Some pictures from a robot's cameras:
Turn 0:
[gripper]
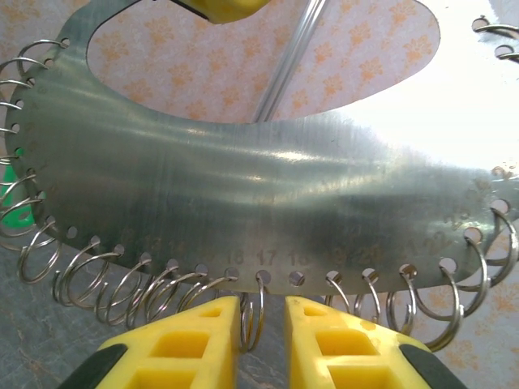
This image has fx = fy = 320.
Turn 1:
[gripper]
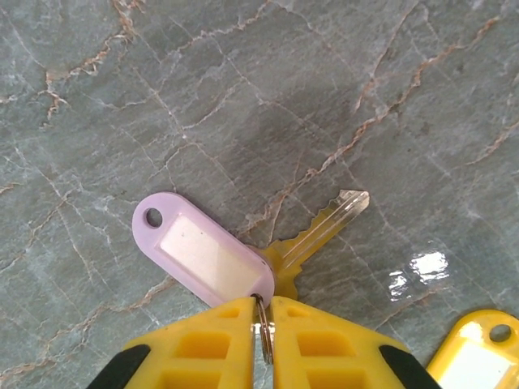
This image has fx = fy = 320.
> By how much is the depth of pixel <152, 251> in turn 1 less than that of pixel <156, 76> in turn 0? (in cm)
54.9 centimetres
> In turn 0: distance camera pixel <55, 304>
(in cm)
38.3 centimetres
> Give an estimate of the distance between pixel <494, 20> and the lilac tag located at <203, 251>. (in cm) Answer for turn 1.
9.6 centimetres
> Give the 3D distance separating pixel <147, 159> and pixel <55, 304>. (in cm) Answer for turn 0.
37.3 centimetres
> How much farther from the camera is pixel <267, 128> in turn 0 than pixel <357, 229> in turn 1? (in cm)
2.2 centimetres
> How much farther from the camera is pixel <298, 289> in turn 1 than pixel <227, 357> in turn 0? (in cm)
2.9 centimetres
